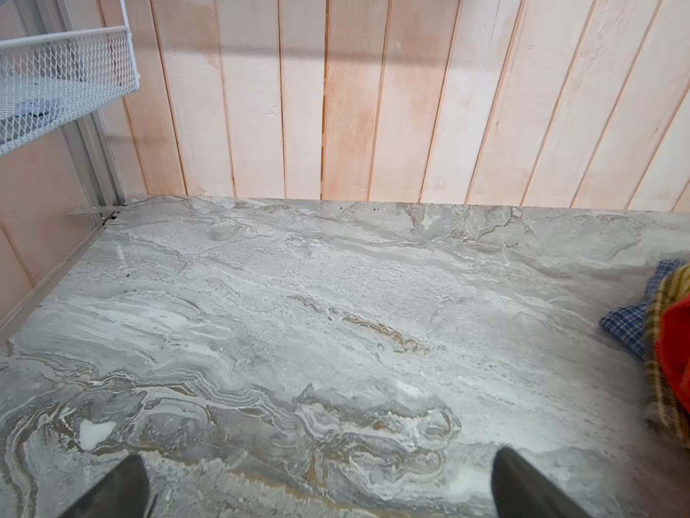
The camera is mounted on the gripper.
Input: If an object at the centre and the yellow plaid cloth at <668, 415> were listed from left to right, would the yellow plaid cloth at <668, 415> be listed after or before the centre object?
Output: after
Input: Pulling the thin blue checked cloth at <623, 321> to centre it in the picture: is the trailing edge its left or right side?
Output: right
